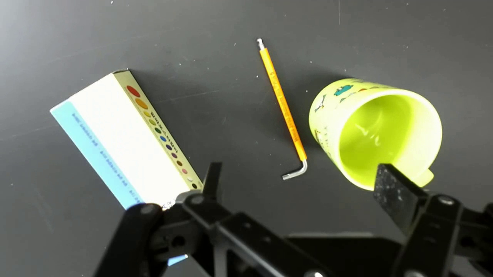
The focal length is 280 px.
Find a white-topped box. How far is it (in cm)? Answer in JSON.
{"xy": [131, 142], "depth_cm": 27.6}
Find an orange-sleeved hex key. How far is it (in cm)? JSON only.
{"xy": [283, 104], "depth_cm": 30.8}
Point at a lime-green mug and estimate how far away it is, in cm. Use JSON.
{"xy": [369, 130], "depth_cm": 30.8}
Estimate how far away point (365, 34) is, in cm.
29.3
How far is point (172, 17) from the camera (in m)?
0.282
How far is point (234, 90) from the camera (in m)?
0.307
